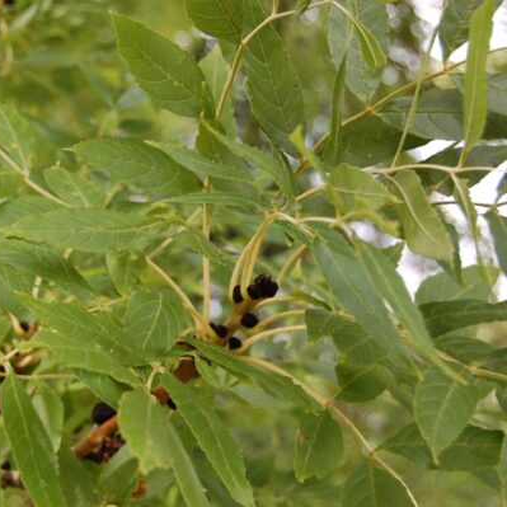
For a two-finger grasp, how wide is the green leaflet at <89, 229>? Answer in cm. Somewhere near 2.1 cm.
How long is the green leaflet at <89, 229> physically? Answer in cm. Somewhere around 8.2 cm.
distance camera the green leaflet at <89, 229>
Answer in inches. Depth: 26.4 in.
